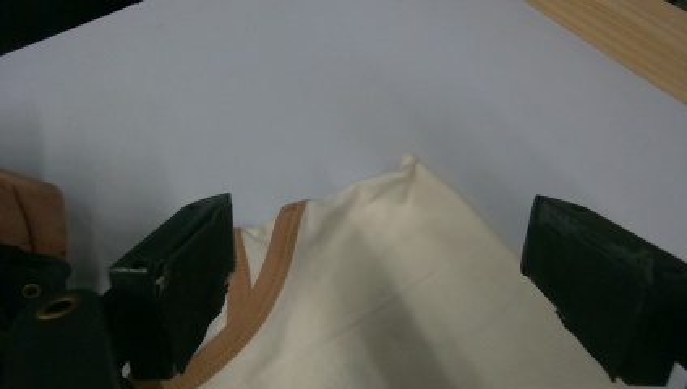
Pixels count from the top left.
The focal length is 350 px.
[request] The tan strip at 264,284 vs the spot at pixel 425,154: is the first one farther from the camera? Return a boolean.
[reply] false
